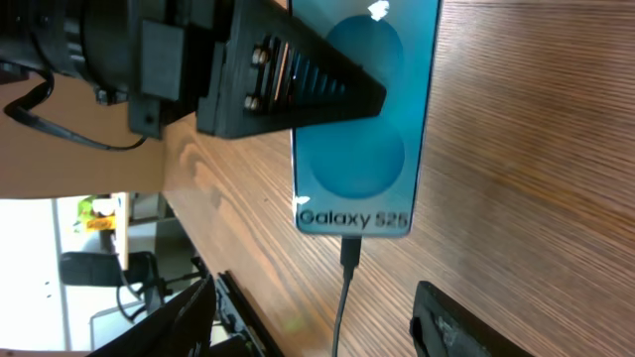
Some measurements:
How do I get my jaws over to the phone at (355,155)? Need all three directions. Measure in millimeters. No need to be exact. -> 21 right; 11 up; 89 forward
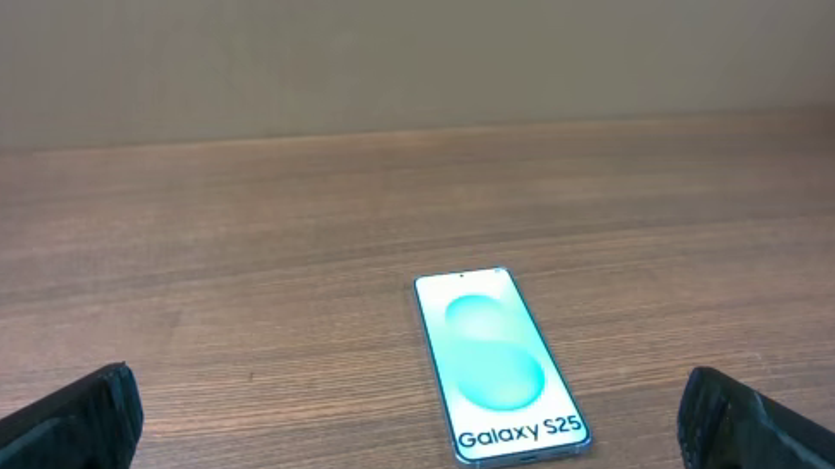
How do I get my jaws over to the phone at (514,418)? Need all three directions. Measure in millimeters. No need to be exact. -> 51 right; 159 down; 139 forward
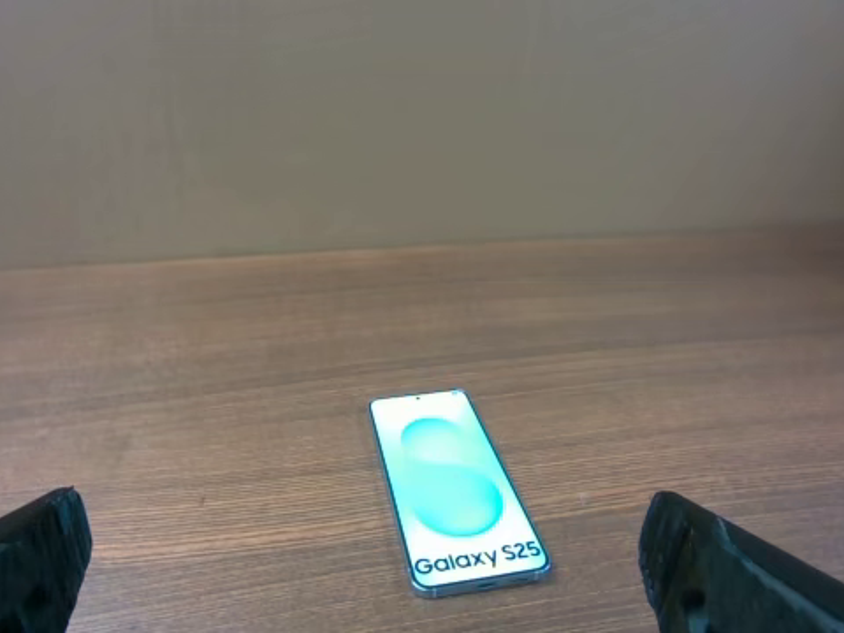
How do I get my jaws over to the phone at (475,551)? Need all three directions. Measure in millimeters. No need to be exact. -> 52 right; 159 down; 135 forward
